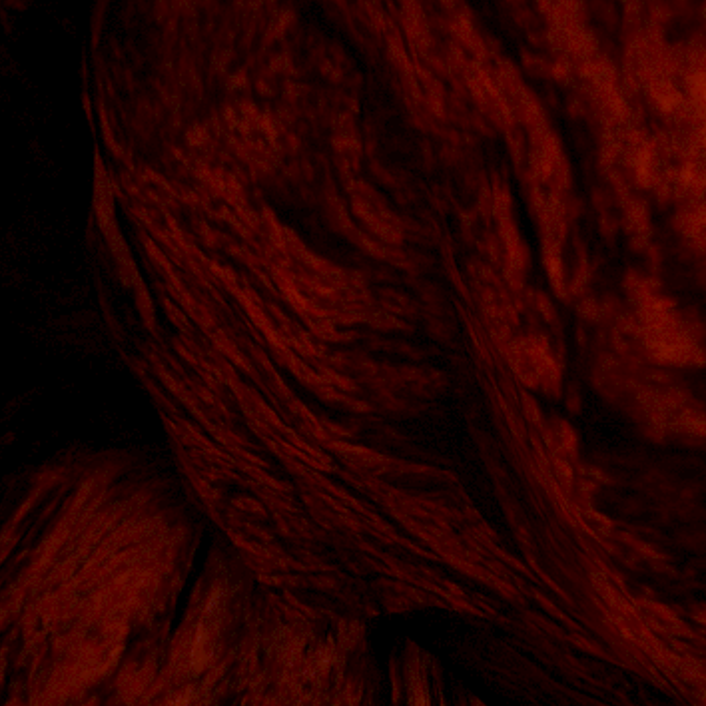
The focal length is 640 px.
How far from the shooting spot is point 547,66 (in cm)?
119

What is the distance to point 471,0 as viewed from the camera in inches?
49.4

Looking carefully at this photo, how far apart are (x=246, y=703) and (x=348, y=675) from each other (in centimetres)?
103

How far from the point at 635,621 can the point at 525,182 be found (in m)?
1.27

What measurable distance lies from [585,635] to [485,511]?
0.98 m

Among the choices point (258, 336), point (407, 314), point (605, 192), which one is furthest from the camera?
point (258, 336)

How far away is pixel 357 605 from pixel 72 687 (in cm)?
229

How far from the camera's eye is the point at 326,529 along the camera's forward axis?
3.88m

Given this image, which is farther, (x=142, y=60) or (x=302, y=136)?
(x=142, y=60)

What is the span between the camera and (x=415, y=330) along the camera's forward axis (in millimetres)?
2196

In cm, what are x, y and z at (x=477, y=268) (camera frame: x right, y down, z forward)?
(31, -21, 157)

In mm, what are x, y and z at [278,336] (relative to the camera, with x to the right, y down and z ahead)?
(-275, -65, 2476)

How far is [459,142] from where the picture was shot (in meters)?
1.54

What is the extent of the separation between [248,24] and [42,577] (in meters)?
4.56

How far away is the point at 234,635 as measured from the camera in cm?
533

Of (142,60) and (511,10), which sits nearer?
(511,10)

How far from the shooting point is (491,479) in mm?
2482

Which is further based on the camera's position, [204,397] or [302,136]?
[204,397]

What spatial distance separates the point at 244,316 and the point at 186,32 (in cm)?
103

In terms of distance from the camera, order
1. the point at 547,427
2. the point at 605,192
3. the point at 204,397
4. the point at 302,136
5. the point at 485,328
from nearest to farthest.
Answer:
the point at 605,192, the point at 547,427, the point at 485,328, the point at 302,136, the point at 204,397

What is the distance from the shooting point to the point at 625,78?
106 cm

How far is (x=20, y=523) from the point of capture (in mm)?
5389

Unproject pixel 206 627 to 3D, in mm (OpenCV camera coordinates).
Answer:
(-1147, 2193, 5233)
